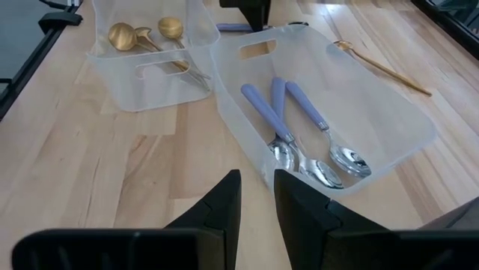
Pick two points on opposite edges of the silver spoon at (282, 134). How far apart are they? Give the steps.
Real size ≈ 15.9 cm
Edges: (241, 90), (332, 187)
Apparent size = √((332 − 241)² + (187 − 90)²) = 133 px
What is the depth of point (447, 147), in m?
0.31
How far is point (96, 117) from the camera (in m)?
0.29
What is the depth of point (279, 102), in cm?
31.8
